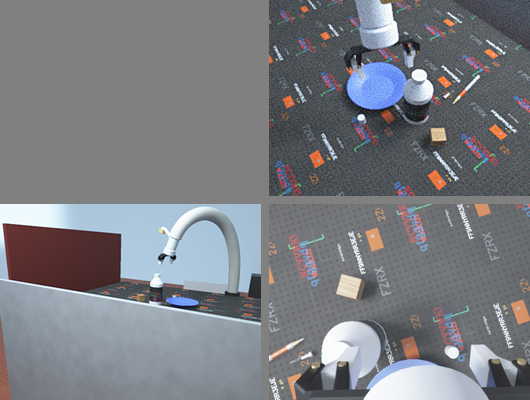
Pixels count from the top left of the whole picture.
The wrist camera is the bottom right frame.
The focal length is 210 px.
Q1. Please report the distance between the lens and the bolt at 305,356. (Unit: centimetres) Roughly is fine. Write numbers in words.
A1. Thirty-four centimetres.

Q2. Please report the distance between the lens and the cube at 350,287. (Unit: centimetres) Roughly is fine. Write numbers in words.
A2. Thirty-two centimetres.

Q3. Please report the distance between the lens and the cap at 451,351. (Unit: centimetres) Roughly is fine. Write numbers in words.
A3. Thirty-two centimetres.

